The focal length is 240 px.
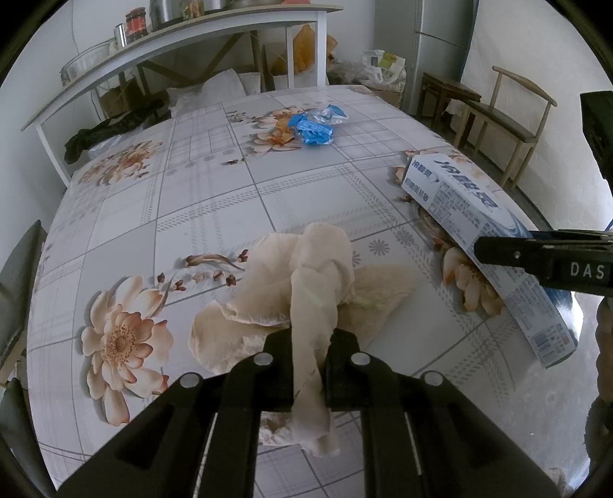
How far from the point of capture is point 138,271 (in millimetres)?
153

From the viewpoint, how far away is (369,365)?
72 millimetres

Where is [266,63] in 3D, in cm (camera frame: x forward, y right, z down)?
(118.9, -27.8, -132.6)

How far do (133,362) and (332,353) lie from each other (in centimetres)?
12.9

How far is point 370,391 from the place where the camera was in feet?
0.201

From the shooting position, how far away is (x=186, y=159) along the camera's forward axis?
9.99 inches

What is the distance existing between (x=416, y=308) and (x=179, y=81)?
1.766 m

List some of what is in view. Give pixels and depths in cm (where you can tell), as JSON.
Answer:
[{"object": "round table", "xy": [192, 199], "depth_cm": 20.1}, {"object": "crumpled blue plastic wrapper", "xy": [316, 125], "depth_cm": 22.9}, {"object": "white shelf", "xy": [172, 46]}, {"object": "crumpled beige tissue", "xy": [307, 276], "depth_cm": 9.9}]

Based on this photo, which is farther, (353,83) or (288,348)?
(353,83)

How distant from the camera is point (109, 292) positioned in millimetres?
141

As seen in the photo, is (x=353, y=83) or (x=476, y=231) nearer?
(x=476, y=231)

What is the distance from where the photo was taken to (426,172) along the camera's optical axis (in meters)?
0.159

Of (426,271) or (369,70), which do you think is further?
(369,70)

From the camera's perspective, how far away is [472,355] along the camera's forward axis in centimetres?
11.1

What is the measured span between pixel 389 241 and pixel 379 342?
7.5 cm

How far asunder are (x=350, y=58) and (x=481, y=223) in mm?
2151

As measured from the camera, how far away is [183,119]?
363 mm

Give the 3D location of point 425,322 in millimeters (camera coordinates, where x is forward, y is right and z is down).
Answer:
(127, 72, 39)
